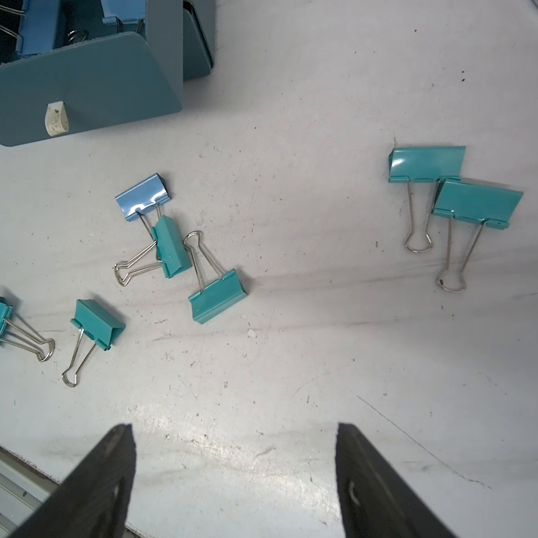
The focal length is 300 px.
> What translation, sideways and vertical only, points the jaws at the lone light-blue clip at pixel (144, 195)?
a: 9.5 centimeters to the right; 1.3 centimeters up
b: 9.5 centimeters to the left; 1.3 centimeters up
b
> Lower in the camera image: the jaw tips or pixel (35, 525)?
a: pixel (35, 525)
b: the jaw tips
a
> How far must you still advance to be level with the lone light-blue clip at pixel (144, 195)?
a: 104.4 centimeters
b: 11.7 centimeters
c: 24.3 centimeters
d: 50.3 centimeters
c
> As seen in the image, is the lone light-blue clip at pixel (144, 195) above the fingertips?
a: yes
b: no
a
